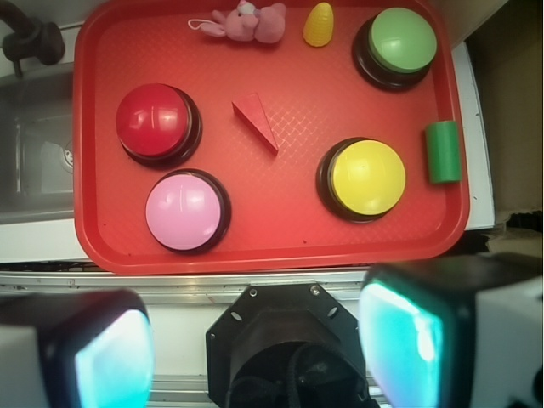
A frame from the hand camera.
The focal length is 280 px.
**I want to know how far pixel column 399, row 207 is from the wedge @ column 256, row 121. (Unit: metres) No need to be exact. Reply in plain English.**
The actual distance between pixel column 399, row 207 and the wedge @ column 256, row 121 is close to 0.17 m.

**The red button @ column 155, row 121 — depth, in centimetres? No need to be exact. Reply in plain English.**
The red button @ column 155, row 121 has a depth from the camera of 26 cm.

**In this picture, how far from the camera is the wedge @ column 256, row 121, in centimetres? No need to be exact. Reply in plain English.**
The distance between the lens and the wedge @ column 256, row 121 is 27 cm.

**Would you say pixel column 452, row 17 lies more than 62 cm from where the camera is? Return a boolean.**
false

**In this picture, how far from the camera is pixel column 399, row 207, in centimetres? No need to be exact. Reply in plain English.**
In camera coordinates, pixel column 399, row 207 has a depth of 29 cm.

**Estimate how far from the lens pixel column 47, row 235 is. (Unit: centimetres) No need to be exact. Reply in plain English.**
Pixel column 47, row 235 sits 31 cm from the camera.

